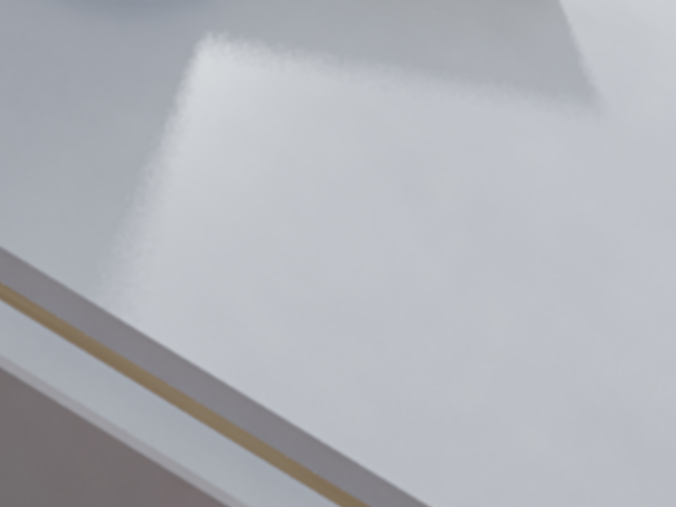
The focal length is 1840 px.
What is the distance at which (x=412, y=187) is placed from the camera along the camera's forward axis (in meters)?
0.316

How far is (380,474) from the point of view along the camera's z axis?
24.9cm

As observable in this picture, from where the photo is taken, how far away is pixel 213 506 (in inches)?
9.65

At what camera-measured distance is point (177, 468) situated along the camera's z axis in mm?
245

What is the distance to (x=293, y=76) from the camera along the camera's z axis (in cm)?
33.0

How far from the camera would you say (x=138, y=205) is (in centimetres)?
27.6
